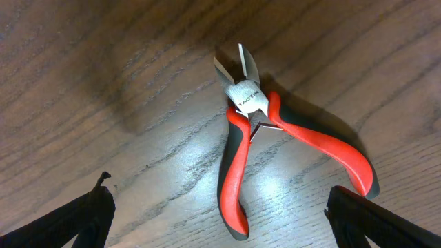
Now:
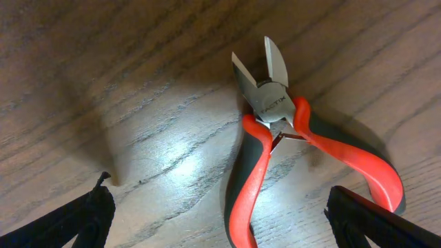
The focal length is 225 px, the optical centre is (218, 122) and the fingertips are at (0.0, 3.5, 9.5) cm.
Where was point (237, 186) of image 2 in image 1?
[224, 170]
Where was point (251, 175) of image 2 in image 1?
[235, 159]
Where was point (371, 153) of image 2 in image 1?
[344, 142]
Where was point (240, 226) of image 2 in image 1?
[231, 208]
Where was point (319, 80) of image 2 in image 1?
[291, 77]
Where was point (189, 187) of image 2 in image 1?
[187, 170]
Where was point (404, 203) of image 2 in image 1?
[378, 188]
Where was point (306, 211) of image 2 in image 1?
[292, 195]
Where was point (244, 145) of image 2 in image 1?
[229, 134]
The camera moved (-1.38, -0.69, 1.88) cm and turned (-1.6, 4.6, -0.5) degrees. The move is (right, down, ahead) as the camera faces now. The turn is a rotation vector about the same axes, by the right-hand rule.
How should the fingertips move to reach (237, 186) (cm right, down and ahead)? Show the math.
Same point in image 1: (224, 170)
Lens distortion: small
Corrected for the turn = (224, 170) rotated by (1.6, -4.6, 0.5) degrees = (206, 163)
Parallax in x = 206 − 237 = -31 px
Pixels from centre = 206 − 218 = -12 px
Depth = (focal length × move right − pixels from centre × move ahead) / parallax = (225 × (-1.38) − (-12) × 1.88) / (-31) = (-310.5 − (-22.56)) / (-31) = -287.94 / (-31) = 9.3 cm
Right of the camera = (x − centre x) × depth / focal length = (237 − 218) × 9.3 / 225 = 0.8 cm
Down from the camera = (y − centre y) × depth / focal length = (186 − 122) × 9.3 / 225 = 2.6 cm
Offset = (right, down, depth) − fingertips = (0.8, 2.6, 9.3) − (0.0, 3.5, 9.5) = (0.8, -0.9, -0.2) cm
Would closing now pinch that exact spot? yes
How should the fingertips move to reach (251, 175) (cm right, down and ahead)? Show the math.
Same point in image 1: (235, 159)
Lens distortion: small
Corrected for the turn = (235, 159) rotated by (1.6, -4.6, 0.5) degrees = (217, 153)
Parallax in x = 217 − 251 = -34 px
Pixels from centre = 217 − 218 = -1 px
Depth = (focal length × move right − pixels from centre × move ahead) / parallax = (225 × (-1.38) − (-1) × 1.88) / (-34) = (-310.5 − (-1.88)) / (-34) = -308.62 / (-34) = 9.1 cm
Right of the camera = (x − centre x) × depth / focal length = (251 − 218) × 9.1 / 225 = 1.3 cm
Down from the camera = (y − centre y) × depth / focal length = (175 − 122) × 9.1 / 225 = 2.1 cm
Offset = (right, down, depth) − fingertips = (1.3, 2.1, 9.1) − (0.0, 3.5, 9.5) = (1.3, -1.4, -0.4) cm
Would closing now pinch that exact spot? maybe
